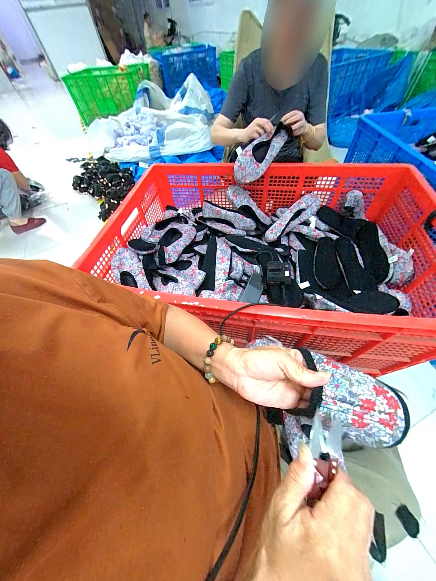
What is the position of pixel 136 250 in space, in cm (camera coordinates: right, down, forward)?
(-28.9, -14.1, 69.8)

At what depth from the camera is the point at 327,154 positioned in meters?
1.173

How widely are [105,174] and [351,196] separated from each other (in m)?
1.922

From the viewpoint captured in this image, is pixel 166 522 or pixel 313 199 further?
pixel 313 199

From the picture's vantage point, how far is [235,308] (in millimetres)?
433

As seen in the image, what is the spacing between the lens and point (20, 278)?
0.172 metres

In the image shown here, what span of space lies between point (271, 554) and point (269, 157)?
3.181 feet

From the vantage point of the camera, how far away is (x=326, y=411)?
18.8 cm

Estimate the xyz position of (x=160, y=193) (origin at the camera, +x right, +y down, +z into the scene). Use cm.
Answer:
(-27.9, -47.1, 96.1)

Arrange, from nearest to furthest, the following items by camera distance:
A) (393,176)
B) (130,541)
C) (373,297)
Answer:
(130,541)
(373,297)
(393,176)

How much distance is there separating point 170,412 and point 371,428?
0.187m

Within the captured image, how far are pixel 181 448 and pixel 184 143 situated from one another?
7.741 feet

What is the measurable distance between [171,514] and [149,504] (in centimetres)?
2.2

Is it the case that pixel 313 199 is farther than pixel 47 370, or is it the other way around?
pixel 313 199

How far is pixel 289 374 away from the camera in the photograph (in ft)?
0.703

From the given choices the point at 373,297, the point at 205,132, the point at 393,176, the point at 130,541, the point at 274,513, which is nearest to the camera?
the point at 130,541

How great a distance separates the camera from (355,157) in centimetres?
106.9

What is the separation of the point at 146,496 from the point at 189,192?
1009 mm

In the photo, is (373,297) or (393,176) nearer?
(373,297)

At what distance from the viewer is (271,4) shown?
574 mm

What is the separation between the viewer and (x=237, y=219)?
0.884 metres

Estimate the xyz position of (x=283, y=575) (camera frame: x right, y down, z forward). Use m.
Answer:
(0.053, 0.231, 0.160)

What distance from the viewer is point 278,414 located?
39.2 cm
